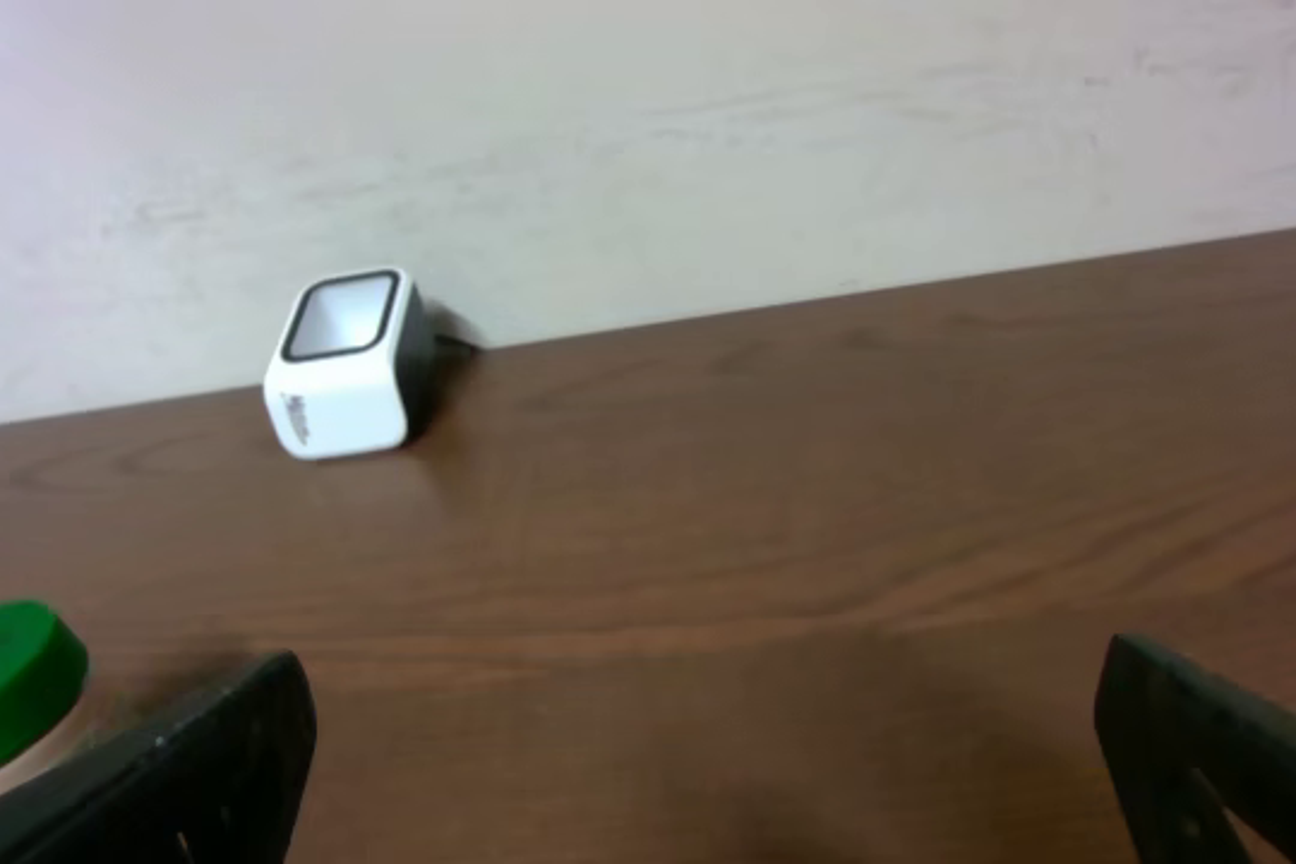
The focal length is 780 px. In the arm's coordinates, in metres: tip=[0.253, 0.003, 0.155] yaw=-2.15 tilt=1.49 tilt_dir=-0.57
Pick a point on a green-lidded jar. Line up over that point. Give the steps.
Green-lidded jar: pixel (20, 711)
Where the gripper would land: below the picture
Gap right in the picture: about -0.231 m
Gap up in the picture: about 0.102 m
Picture right, in the arm's axes = (cos(yaw), sin(yaw)) = (cos(-2.15), sin(-2.15)) = (-0.547, -0.837)
Picture up, in the arm's axes = (-sin(yaw), cos(yaw)) = (0.837, -0.547)
Move = gap right * picture right + gap up * picture up = -0.231 * (-0.547, -0.837) + 0.102 * (0.837, -0.547) = (0.212, 0.138) m
New position = tip + move = (0.253, 0.003) + (0.212, 0.138) = (0.465, 0.141) m
Length of the move = sqrt(0.212^2 + 0.138^2) = 0.253 m
Lined up before moving (within 0.02 m)? 0.253 >= 0.02, so no
